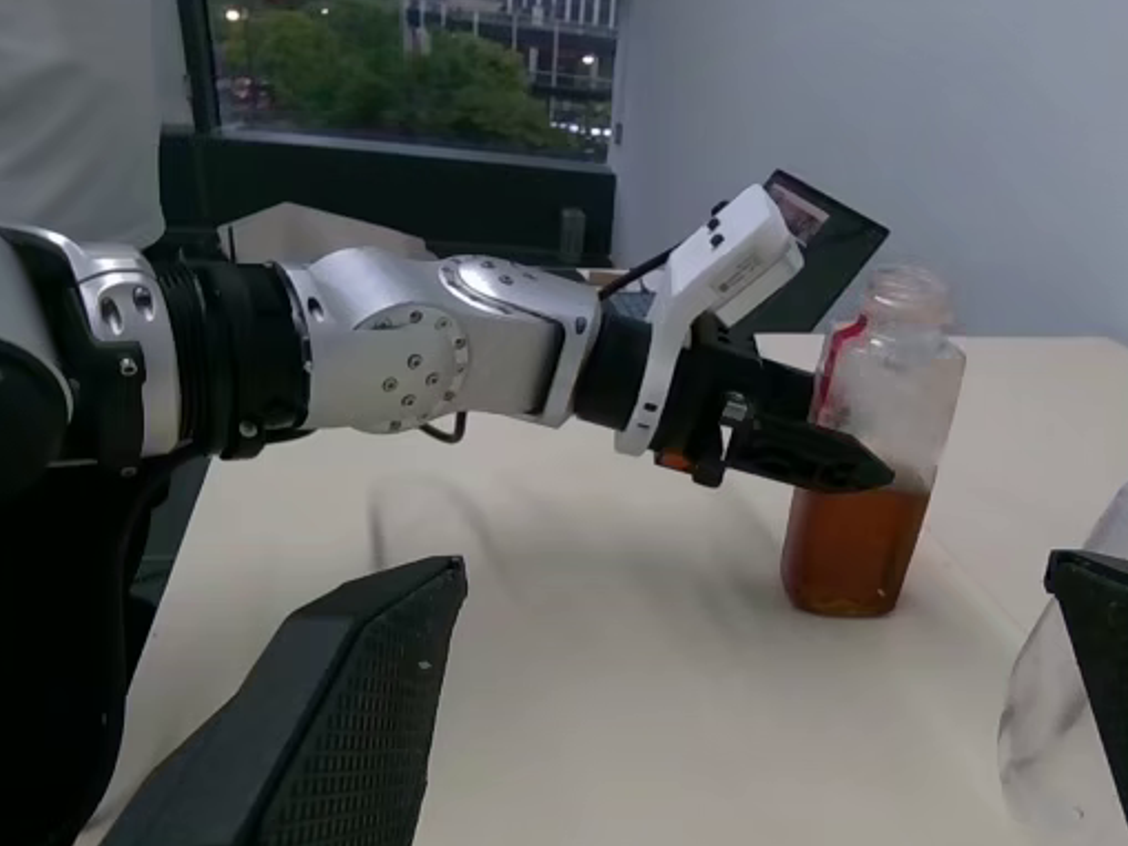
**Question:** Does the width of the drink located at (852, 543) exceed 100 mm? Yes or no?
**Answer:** no

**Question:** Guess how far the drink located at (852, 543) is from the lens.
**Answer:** 40.1 cm

